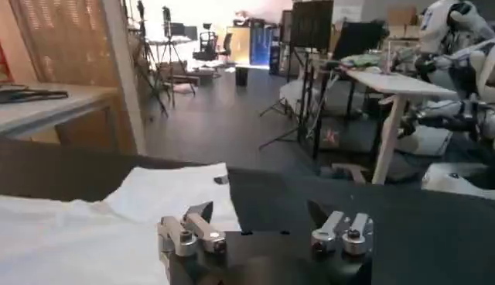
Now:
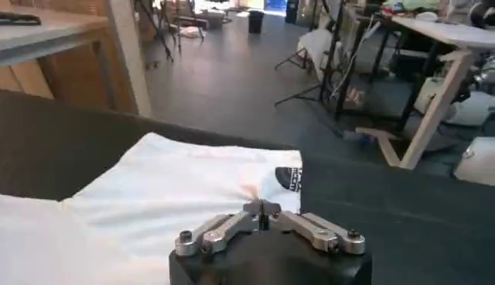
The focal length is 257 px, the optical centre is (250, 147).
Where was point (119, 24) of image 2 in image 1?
[126, 93]
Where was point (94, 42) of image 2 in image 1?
[106, 107]
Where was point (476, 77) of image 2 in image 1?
[417, 114]
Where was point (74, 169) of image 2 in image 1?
[112, 183]
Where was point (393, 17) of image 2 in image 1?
[347, 70]
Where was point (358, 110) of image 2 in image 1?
[334, 148]
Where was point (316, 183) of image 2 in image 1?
[245, 183]
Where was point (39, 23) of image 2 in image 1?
[67, 96]
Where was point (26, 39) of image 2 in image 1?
[60, 109]
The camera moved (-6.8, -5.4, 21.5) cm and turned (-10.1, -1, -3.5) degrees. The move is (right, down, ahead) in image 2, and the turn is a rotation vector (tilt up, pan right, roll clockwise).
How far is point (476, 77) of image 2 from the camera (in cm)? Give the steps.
In image 1: (417, 114)
Lens distortion: small
Corrected for the turn = (417, 114) rotated by (10.1, 1, 3.5) degrees = (433, 77)
Shift in x = 433 - 476 = -43 px
Pixels from centre = 433 - 250 = 183 px
Depth = (focal length · move right - pixels from centre · move ahead) / shift = (257 · (-6.8) - 183 · 21.5) / (-43) = (-1747.6 - 3934.5) / (-43) = -5682.1 / (-43) = 132.1 cm
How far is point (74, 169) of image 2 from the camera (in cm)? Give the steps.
In image 1: (112, 183)
Lens distortion: small
Corrected for the turn = (112, 183) rotated by (10.1, 1, 3.5) degrees = (118, 129)
Shift in x = 118 - 74 = 44 px
Pixels from centre = 118 - 250 = -132 px
Depth = (focal length · move right - pixels from centre · move ahead) / shift = (257 · (-6.8) - (-132) · 21.5) / 44 = (-1747.6 - (-2838)) / 44 = 1090.4 / 44 = 24.8 cm
